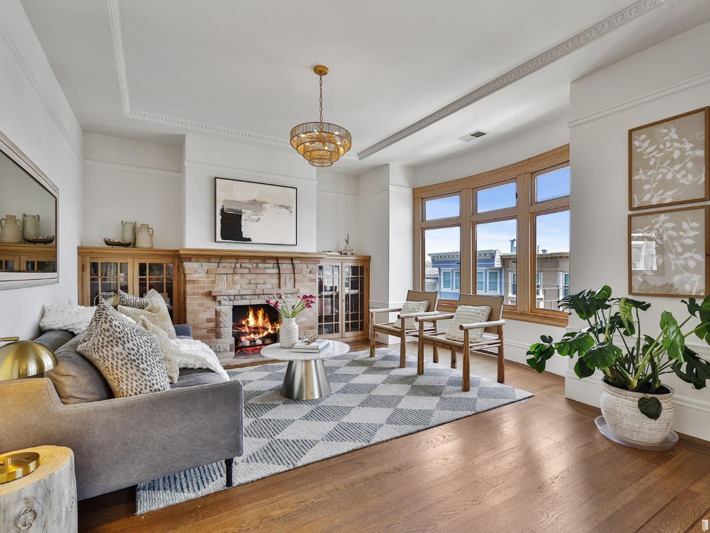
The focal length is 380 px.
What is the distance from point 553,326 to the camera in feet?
13.6

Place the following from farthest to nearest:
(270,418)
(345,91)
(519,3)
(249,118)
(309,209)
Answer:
(309,209) → (249,118) → (345,91) → (270,418) → (519,3)

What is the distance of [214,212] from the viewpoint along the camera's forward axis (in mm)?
4893

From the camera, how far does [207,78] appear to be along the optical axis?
343 centimetres

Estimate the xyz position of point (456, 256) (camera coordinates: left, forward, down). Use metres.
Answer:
(-1.49, 5.54, -0.14)

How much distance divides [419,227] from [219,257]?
9.76 feet

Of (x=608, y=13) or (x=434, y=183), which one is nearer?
(x=608, y=13)

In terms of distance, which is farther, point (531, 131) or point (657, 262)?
point (531, 131)

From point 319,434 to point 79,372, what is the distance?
1480 millimetres

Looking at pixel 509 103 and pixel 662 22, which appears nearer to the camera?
pixel 662 22

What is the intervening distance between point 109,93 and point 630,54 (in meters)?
4.47

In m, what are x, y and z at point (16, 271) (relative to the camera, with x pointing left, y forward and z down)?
(1.88, 2.22, 0.03)

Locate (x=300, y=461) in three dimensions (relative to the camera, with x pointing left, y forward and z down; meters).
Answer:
(0.32, 2.27, 1.15)

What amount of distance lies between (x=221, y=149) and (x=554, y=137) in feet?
13.0

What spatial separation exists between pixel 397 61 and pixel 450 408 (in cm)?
285

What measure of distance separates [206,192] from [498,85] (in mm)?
3537

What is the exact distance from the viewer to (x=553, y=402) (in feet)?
10.5

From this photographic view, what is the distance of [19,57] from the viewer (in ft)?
7.77

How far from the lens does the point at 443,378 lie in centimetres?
385

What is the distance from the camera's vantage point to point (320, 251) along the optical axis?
6140 mm

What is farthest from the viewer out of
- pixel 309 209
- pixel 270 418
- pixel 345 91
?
pixel 309 209

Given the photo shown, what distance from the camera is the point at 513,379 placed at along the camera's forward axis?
12.7 ft

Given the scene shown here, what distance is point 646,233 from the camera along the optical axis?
274 centimetres
